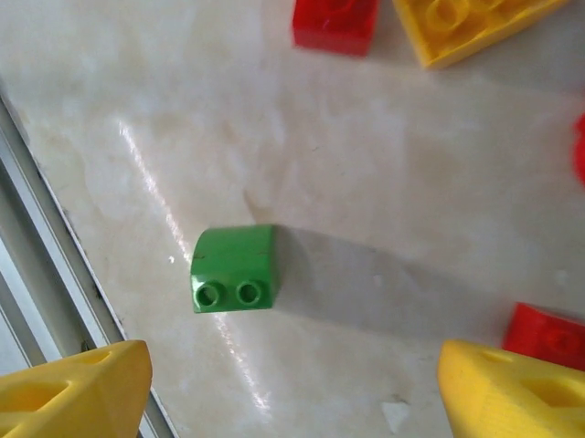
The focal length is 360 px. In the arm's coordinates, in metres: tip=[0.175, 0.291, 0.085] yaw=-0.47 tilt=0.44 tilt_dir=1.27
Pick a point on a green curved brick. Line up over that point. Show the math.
Green curved brick: at (233, 266)
Spot straight below the gripper: (306, 297)
Gap right in the picture ~ -0.027 m
Gap up in the picture ~ 0.018 m
Picture right, in the arm's axes = (cos(yaw), sin(yaw)) = (cos(-0.47), sin(-0.47)) = (0.892, -0.453)
Picture up, in the arm's axes = (-sin(yaw), cos(yaw)) = (0.453, 0.892)
Move = gap right * picture right + gap up * picture up = -0.027 * (0.892, -0.453) + 0.018 * (0.453, 0.892) = (-0.016, 0.028) m
Goal = tip + move = (0.175, 0.291) + (-0.016, 0.028) = (0.159, 0.319) m
Length of the move = sqrt((-0.016)**2 + 0.028**2) = 0.032 m
Lined up before the move (within 0.02 m)? 0.032 >= 0.02, so no
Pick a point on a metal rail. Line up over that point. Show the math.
Metal rail: at (37, 301)
Spot straight below the gripper: (306, 297)
Gap right in the picture ~ -0.133 m
Gap up in the picture ~ -0.005 m
Picture right, in the arm's axes = (cos(yaw), sin(yaw)) = (cos(-0.47), sin(-0.47)) = (0.892, -0.453)
Picture up, in the arm's axes = (-sin(yaw), cos(yaw)) = (0.453, 0.892)
Move = gap right * picture right + gap up * picture up = -0.133 * (0.892, -0.453) + (-0.005) * (0.453, 0.892) = (-0.121, 0.056) m
Goal = tip + move = (0.175, 0.291) + (-0.121, 0.056) = (0.054, 0.347) m
Length of the move = sqrt((-0.121)**2 + 0.056**2) = 0.133 m
Lined up before the move (within 0.02 m)? 0.133 >= 0.02, so no
